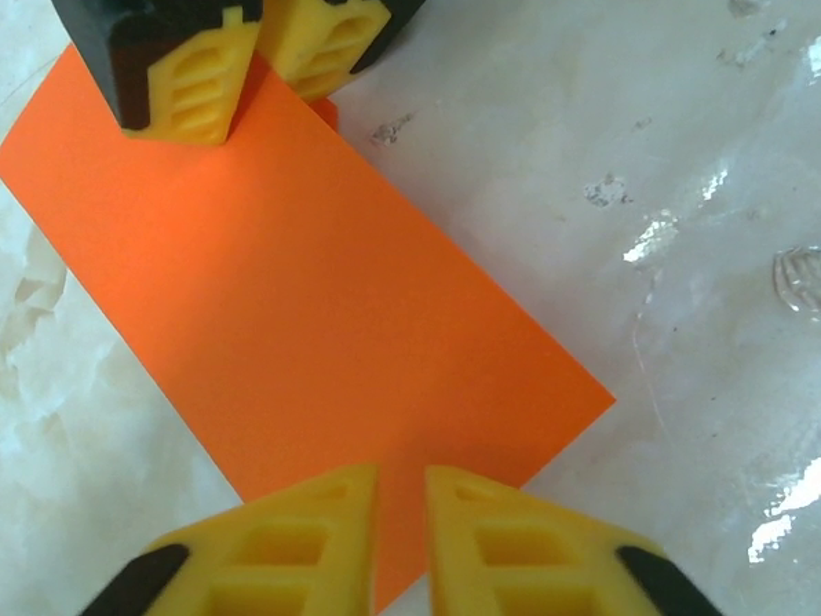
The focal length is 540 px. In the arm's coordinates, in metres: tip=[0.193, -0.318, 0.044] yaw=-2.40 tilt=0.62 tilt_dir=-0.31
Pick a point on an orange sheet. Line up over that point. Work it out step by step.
Orange sheet: at (312, 323)
Spot straight below the gripper: (435, 464)
Error right in the picture ≈ -0.031 m
Error up in the picture ≈ 0.030 m
Picture right, in the arm's axes = (cos(yaw), sin(yaw)) = (cos(-2.40), sin(-2.40)) = (-0.737, -0.675)
Picture up, in the arm's axes = (-sin(yaw), cos(yaw)) = (0.675, -0.737)
Move = error right × picture right + error up × picture up = -0.031 × (-0.737, -0.675) + 0.030 × (0.675, -0.737) = (0.043, -0.001) m
Target = tip + move = (0.193, -0.318) + (0.043, -0.001) = (0.236, -0.319) m
Length of the move = √(0.043² + (-0.001)²) = 0.043 m
Lined up before the move (within 0.02 m)? 0.043 ≥ 0.02, so no
